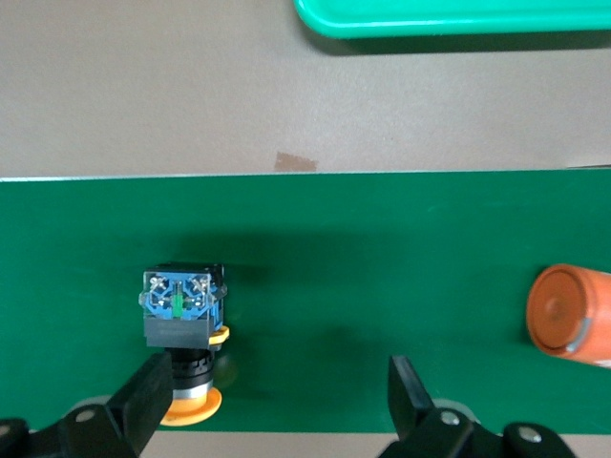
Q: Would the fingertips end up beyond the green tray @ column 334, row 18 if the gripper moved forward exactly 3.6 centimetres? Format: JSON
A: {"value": false}
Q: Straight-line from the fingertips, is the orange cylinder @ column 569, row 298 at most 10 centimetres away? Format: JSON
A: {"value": false}
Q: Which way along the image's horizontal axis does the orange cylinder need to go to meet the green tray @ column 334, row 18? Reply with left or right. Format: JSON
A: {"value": "left"}
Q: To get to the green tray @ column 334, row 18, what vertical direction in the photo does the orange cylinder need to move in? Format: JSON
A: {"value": "up"}
